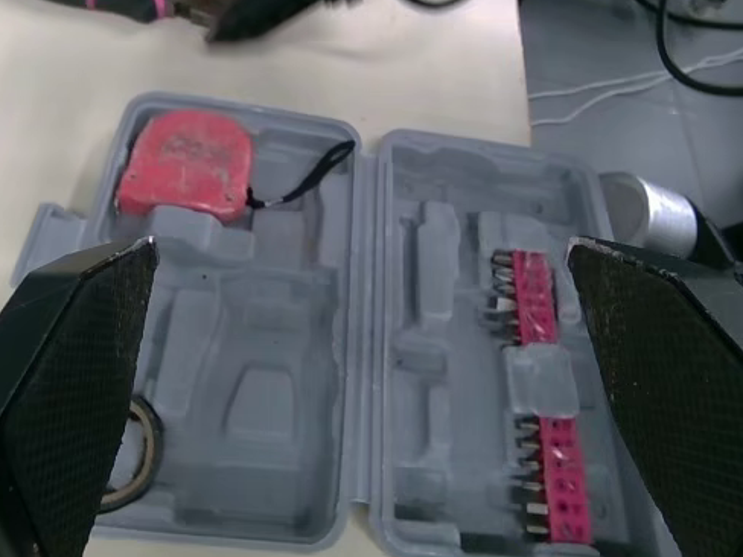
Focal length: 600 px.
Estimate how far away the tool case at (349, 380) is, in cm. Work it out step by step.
True size ≈ 17.8 cm
Edges: (335, 540), (370, 154)
Size in pixels = √((370 - 335)² + (540 - 154)²) = 388 px
Depth = focal length · true size / size in pixels = 600 · 17.8 / 388 = 27.5 cm
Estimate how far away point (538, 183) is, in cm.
32.5
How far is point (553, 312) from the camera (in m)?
0.275
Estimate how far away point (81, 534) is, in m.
0.070
